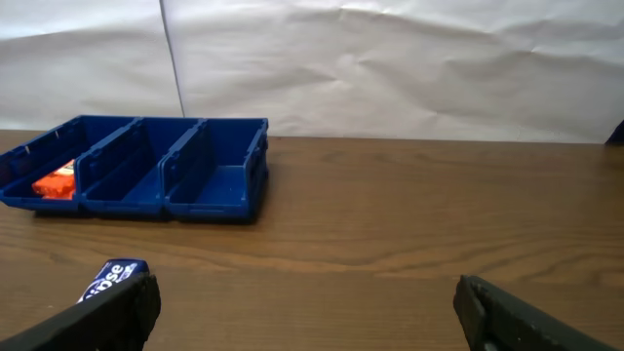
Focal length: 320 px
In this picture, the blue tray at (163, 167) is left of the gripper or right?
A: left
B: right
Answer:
A: left
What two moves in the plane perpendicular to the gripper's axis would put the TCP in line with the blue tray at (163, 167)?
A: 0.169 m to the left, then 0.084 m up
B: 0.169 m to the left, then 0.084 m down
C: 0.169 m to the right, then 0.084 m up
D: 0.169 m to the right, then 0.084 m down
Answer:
B: 0.169 m to the left, then 0.084 m down
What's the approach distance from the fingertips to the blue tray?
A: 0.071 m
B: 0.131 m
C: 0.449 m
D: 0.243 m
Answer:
D: 0.243 m
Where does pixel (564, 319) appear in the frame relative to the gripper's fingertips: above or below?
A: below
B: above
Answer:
A: below
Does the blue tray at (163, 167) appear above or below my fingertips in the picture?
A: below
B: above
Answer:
B: above
